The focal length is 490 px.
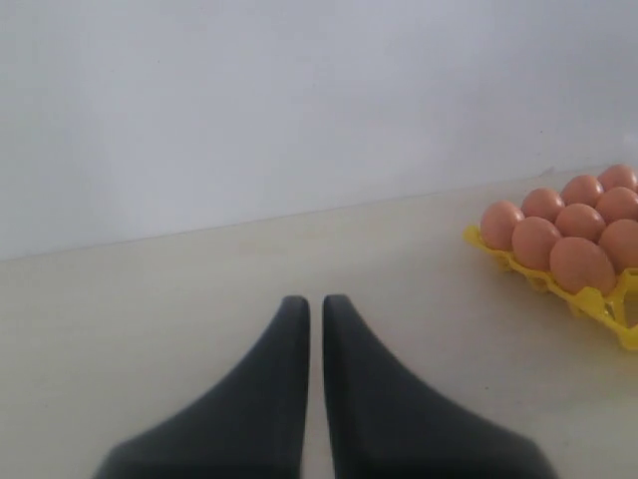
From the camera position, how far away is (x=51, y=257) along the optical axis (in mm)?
645

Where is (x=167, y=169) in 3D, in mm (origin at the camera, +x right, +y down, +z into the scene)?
(-185, -60, 608)

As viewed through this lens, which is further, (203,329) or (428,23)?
(428,23)

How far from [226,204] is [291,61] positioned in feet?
0.65

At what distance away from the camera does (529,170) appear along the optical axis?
0.70 metres

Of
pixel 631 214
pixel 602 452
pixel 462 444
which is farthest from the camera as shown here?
pixel 631 214

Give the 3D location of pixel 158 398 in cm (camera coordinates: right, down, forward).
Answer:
(-12.5, 14.2, 38.9)

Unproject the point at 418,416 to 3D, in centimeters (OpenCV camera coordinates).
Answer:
(1.3, 2.6, 6.5)

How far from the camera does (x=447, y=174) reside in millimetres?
677

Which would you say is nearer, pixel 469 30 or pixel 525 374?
pixel 525 374

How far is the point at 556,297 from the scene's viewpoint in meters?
0.44

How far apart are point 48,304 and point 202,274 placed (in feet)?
0.54

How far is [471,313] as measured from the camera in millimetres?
436

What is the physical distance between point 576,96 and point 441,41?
0.693 ft

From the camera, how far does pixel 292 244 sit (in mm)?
599

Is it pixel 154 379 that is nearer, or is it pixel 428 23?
pixel 154 379

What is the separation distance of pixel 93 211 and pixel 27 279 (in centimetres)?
11.1

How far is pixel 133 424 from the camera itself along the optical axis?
1.205ft

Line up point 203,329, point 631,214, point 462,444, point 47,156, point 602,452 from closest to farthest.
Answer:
point 462,444 < point 602,452 < point 631,214 < point 203,329 < point 47,156

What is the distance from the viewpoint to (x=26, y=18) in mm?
511

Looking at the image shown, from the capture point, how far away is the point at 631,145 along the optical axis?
70.3 cm

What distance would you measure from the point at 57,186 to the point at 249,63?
0.28 m

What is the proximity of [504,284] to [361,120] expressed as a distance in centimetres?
27.1
